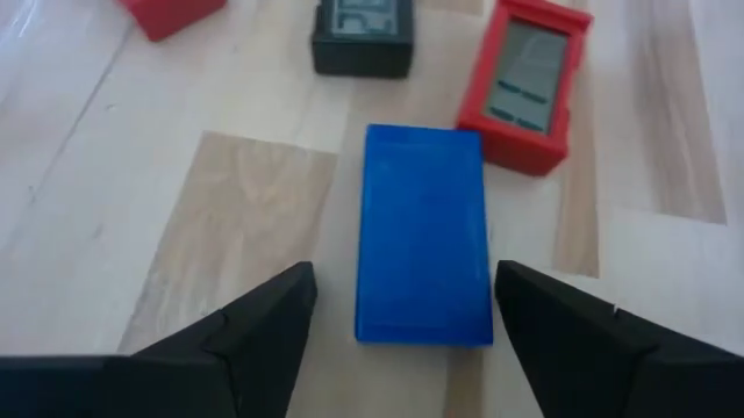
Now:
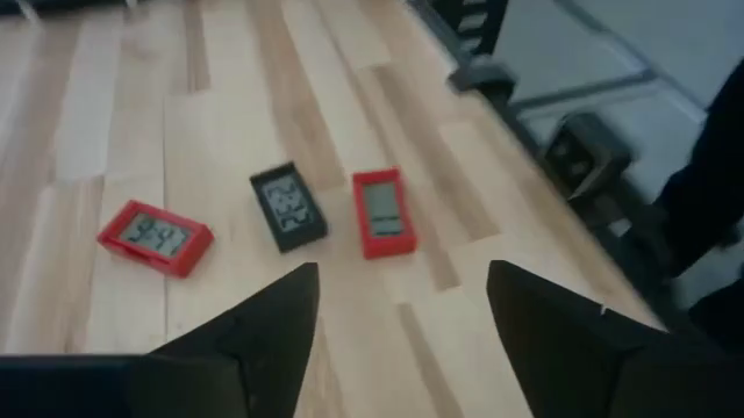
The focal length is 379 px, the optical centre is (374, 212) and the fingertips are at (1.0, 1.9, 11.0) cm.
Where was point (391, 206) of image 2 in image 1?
[542, 77]
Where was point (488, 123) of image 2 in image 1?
out of view
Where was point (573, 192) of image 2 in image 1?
out of view
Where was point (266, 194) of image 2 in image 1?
out of view
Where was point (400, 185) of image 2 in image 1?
[578, 47]
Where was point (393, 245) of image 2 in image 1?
[516, 142]
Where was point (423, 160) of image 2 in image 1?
[636, 29]
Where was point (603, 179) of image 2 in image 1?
out of view
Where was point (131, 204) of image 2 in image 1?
out of view
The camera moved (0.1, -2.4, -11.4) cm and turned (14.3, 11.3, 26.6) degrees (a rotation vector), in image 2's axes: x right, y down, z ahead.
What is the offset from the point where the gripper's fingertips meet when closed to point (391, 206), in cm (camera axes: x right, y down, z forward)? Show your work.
In image 1: (542, 77)
Lens distortion: small
Without the rotation = (542, 77) rotated by (-14.3, -11.3, -26.6) degrees = (405, 141)
Disparity in y = 141 - 206 = -65 px
Pixels from centre = 141 - 212 = -71 px
Depth = (focal length * move down - pixels from centre * move ahead) / disparity = (379 * (-2.4) - (-71) * (-11.4)) / (-65) = (-909.6 - 809.4) / (-65) = -1719 / (-65) = 26.4 cm
Right of the camera = (x - centre x) * depth / focal length = (391 - 374) * 26.4 / 379 = 1.2 cm
Down from the camera = (y - centre y) * depth / focal length = (206 - 212) * 26.4 / 379 = -0.4 cm
From the fingertips = (right, down, depth) - fingertips = (1.2, -0.4, 26.4) - (1.0, 1.9, 11.0) = (0.2, -2.3, 15.4) cm
If I closed now, would that point be between the fingertips? no
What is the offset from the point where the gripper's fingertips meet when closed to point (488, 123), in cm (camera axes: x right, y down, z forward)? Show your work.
In image 1: out of view, so can't triangulate
Estimated depth ≈ 32.7 cm
Right of the camera = (x - centre x) * depth / focal length = (488 - 374) * 32.7 / 379 = 9.8 cm
Down from the camera = (y - centre y) * depth / focal length = (123 - 212) * 32.7 / 379 = -7.7 cm
From the fingertips = (right, down, depth) - fingertips = (9.8, -7.7, 32.7) - (1.0, 1.9, 11.0) = (8.8, -9.6, 21.7) cm
If I closed now, would that point be between the fingertips? no
